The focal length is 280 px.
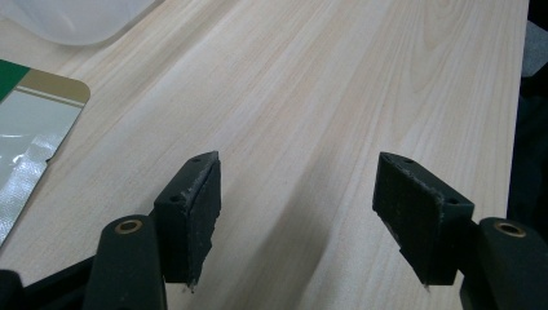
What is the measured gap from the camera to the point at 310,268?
117 millimetres

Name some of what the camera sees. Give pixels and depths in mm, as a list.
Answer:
- container (83, 20): 121 mm

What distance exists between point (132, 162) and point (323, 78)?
0.108m

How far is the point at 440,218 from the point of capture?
5.8 cm

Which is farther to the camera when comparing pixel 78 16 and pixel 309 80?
pixel 309 80

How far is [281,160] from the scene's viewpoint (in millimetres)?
134

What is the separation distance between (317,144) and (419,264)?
0.085 metres

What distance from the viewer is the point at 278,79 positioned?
6.00 inches

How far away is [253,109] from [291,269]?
0.253ft

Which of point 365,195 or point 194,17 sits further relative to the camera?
point 194,17

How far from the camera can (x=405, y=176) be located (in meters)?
0.071

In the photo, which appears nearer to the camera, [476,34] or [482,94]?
[482,94]

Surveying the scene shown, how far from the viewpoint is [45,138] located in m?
0.114

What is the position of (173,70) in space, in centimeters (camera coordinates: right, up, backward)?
(-5.1, 4.3, -14.1)

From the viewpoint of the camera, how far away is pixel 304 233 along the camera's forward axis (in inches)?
4.82

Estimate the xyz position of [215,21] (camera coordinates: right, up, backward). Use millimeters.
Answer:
(-34, 76, -159)

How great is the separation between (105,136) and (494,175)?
0.660 feet

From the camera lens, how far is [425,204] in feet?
0.203
